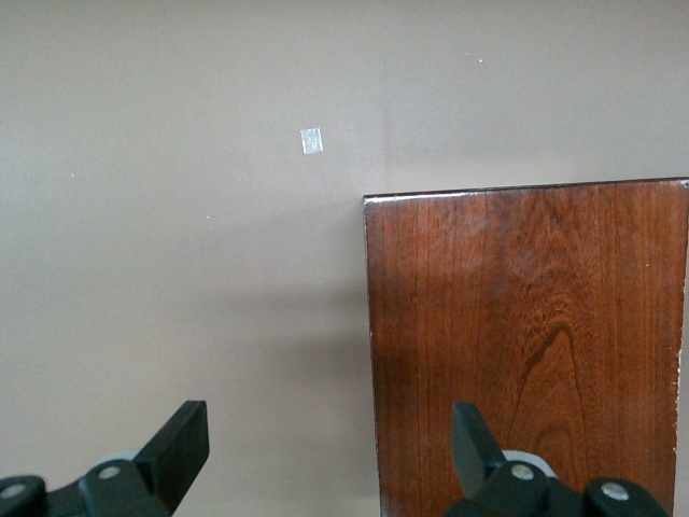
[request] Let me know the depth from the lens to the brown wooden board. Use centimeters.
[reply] 34.2 cm
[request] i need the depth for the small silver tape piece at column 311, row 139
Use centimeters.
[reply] 53.1 cm
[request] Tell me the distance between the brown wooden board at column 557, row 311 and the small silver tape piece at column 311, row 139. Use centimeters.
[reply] 35.0 cm
